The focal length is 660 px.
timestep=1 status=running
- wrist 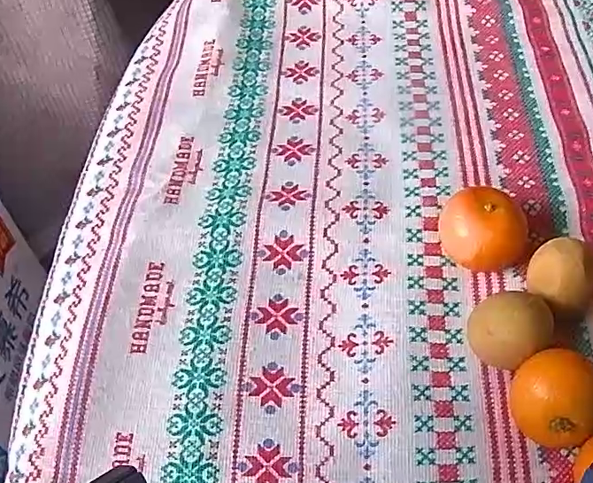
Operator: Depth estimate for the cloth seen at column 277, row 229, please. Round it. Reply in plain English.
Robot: From the lens, the cloth seen at column 277, row 229 is about 0.26 m away.
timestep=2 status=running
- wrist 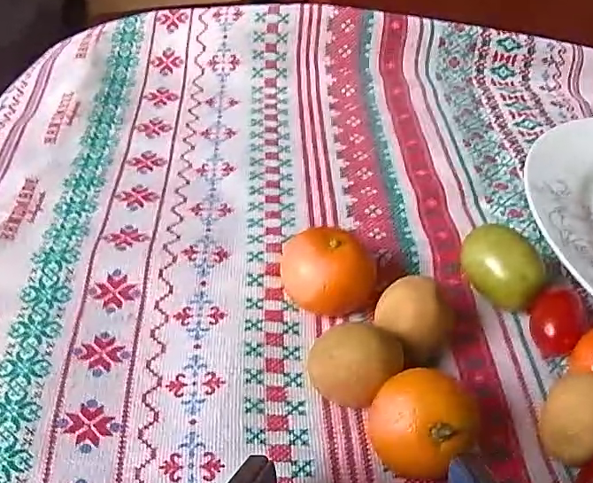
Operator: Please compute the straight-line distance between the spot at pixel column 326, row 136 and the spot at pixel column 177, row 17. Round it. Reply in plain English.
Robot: The vector from the spot at pixel column 326, row 136 to the spot at pixel column 177, row 17 has a length of 0.12 m.
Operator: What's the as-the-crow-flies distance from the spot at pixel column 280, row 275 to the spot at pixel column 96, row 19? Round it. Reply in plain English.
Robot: The spot at pixel column 96, row 19 lies at a distance from the spot at pixel column 280, row 275 of about 0.33 m.
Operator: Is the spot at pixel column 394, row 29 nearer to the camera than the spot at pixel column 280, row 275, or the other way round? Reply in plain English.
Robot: Looking at the spot at pixel column 280, row 275 and the spot at pixel column 394, row 29, what sits nearer the lens is the spot at pixel column 280, row 275.
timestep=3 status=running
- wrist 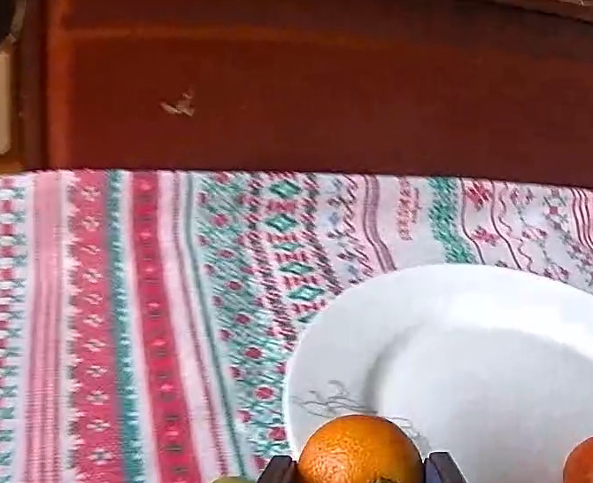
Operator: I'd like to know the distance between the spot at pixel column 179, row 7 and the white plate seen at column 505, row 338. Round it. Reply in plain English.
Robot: Going straight from the spot at pixel column 179, row 7 to the white plate seen at column 505, row 338 covers 0.21 m.
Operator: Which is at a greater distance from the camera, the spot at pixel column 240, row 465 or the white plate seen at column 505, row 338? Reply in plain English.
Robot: Comparing the white plate seen at column 505, row 338 and the spot at pixel column 240, row 465, the more distant object is the white plate seen at column 505, row 338.
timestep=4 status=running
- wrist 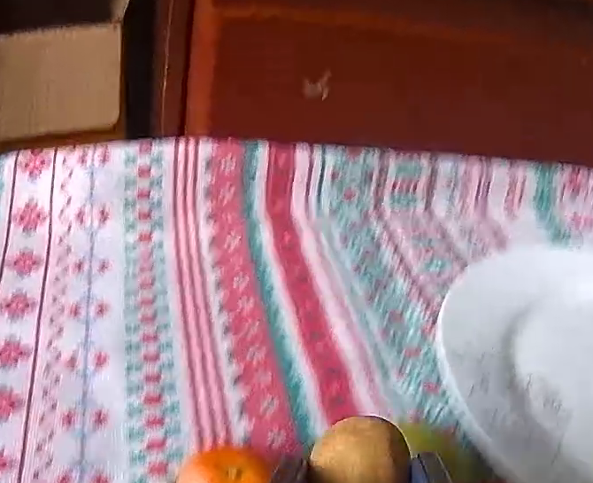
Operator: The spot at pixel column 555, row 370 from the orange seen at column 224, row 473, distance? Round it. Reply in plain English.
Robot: Straight-line distance, the spot at pixel column 555, row 370 to the orange seen at column 224, row 473: 0.16 m.
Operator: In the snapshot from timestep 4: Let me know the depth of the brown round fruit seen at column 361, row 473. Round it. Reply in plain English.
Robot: The z-distance from the camera to the brown round fruit seen at column 361, row 473 is 0.14 m.
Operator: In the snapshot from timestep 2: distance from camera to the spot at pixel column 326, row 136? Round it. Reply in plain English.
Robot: The z-distance from the camera to the spot at pixel column 326, row 136 is 0.33 m.
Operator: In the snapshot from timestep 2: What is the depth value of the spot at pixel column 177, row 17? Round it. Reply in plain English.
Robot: In camera coordinates, the spot at pixel column 177, row 17 has a depth of 0.36 m.
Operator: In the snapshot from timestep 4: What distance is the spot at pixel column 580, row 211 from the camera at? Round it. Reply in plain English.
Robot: Looking through the camera, the spot at pixel column 580, row 211 is about 0.39 m away.
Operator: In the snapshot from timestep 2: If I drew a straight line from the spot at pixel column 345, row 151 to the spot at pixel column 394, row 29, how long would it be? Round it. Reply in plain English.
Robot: The Euclidean distance from the spot at pixel column 345, row 151 to the spot at pixel column 394, row 29 measures 0.10 m.
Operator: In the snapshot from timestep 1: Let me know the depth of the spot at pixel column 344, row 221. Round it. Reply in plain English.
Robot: From the lens, the spot at pixel column 344, row 221 is about 0.26 m away.
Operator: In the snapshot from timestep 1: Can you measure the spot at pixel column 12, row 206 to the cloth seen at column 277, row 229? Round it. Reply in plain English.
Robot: The Euclidean distance from the spot at pixel column 12, row 206 to the cloth seen at column 277, row 229 measures 0.32 m.
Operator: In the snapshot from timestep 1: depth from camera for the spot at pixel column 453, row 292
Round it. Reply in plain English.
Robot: Measured from the camera, the spot at pixel column 453, row 292 is 0.24 m away.
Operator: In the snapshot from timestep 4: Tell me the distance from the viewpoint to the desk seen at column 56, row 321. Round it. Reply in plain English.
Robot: The estimated depth of the desk seen at column 56, row 321 from the camera is 0.26 m.
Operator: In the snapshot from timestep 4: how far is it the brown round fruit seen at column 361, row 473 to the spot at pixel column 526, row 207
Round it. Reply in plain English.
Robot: The estimated distance from the spot at pixel column 526, row 207 to the brown round fruit seen at column 361, row 473 is 0.28 m.
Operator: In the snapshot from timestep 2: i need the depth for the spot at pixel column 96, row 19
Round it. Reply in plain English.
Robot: The depth of the spot at pixel column 96, row 19 is 0.47 m.
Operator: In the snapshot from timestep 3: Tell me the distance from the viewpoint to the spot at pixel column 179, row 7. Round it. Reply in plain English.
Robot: The camera depth at the spot at pixel column 179, row 7 is 0.28 m.
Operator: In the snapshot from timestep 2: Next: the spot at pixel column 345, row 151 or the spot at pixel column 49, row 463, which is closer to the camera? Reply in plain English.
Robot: Comparing the spot at pixel column 345, row 151 with the spot at pixel column 49, row 463, the nearer to the camera is the spot at pixel column 49, row 463.
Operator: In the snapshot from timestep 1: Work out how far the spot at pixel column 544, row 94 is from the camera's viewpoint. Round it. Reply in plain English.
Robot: The photo places the spot at pixel column 544, row 94 at a depth of 0.30 m.
